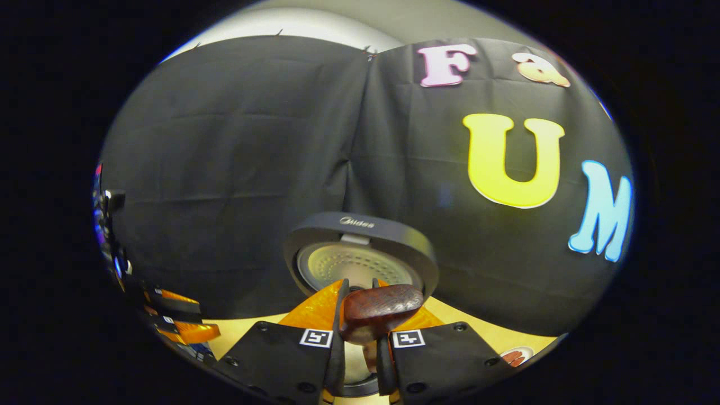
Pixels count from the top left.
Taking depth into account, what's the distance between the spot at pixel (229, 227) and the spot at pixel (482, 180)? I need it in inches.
41.7
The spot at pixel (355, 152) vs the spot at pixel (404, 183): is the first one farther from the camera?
Yes.
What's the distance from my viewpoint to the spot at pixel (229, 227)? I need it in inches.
27.7
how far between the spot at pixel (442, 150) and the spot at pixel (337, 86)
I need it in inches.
24.7
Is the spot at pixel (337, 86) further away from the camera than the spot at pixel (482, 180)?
Yes.
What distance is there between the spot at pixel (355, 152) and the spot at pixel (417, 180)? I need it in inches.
12.4
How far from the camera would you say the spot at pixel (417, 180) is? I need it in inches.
23.3
